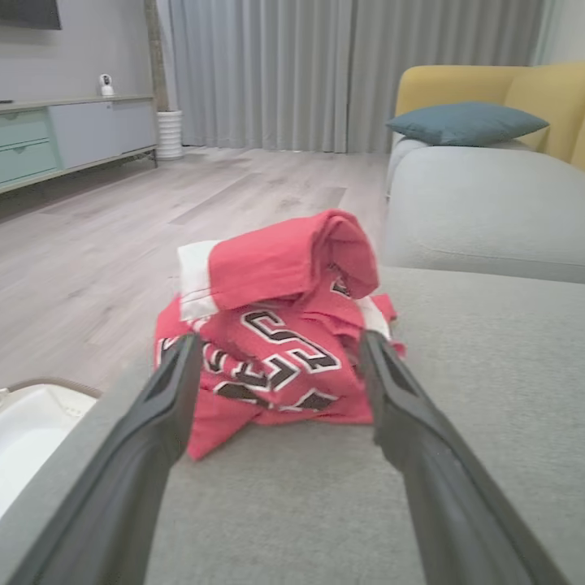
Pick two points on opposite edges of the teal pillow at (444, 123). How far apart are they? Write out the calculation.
Actual span ≈ 65.4 cm
Opposite edges: (387, 123), (548, 123)
Span in pixels = 548 - 387 = 161 px
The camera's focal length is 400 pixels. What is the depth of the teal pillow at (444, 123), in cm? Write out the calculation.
Depth = focal length × actual span / span in pixels = 400 × 65.4 / 161 = 162.5 cm
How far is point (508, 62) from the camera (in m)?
3.055
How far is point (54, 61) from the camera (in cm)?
239.2
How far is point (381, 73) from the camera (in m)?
3.324
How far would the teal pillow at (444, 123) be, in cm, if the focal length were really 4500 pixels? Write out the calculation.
Depth = focal length × actual span / span in pixels = 4500 × 65.4 / 161 = 1828.0 cm
